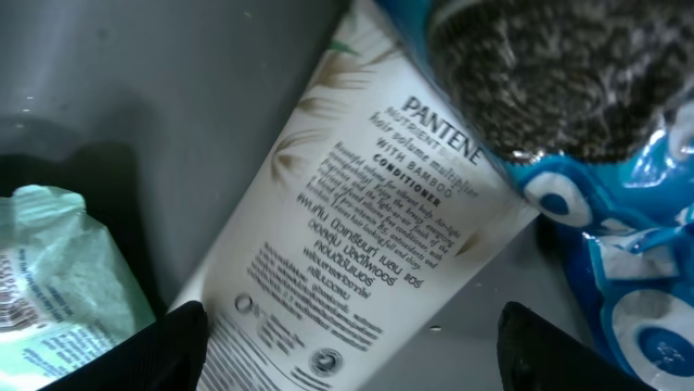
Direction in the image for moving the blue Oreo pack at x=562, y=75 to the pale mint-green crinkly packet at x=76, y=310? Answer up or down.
down
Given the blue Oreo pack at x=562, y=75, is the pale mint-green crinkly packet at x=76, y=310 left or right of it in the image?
left
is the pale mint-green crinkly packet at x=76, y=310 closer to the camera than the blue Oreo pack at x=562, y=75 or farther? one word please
farther
